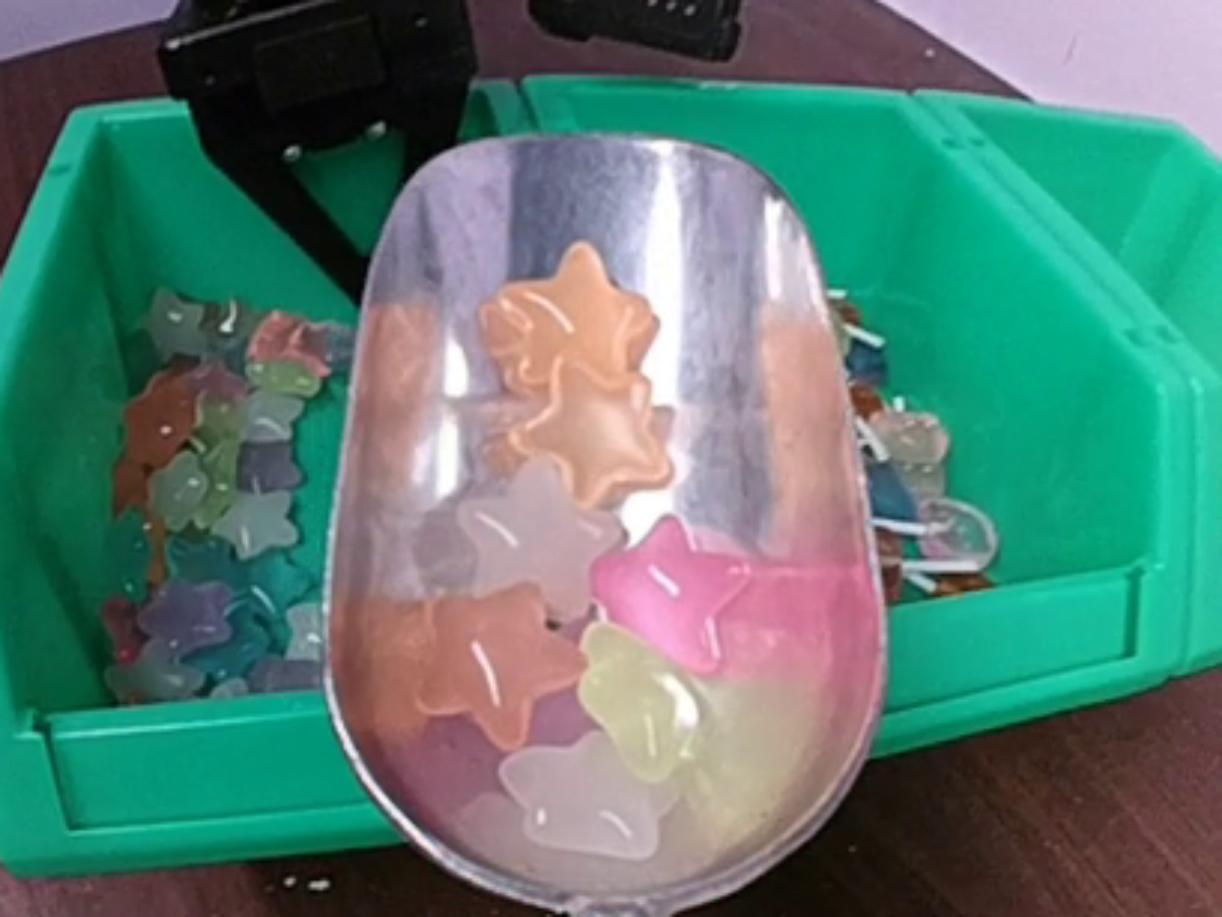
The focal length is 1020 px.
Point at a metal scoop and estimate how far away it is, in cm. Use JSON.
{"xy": [619, 754], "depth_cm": 9.2}
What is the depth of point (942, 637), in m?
0.18
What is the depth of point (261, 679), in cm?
20.2
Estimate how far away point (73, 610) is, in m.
0.18
